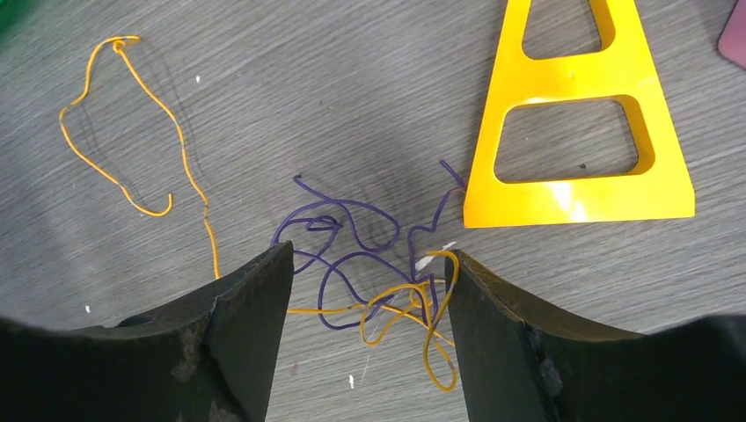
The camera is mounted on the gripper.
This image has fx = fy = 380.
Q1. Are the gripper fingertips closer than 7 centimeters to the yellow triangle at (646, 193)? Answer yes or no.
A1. no

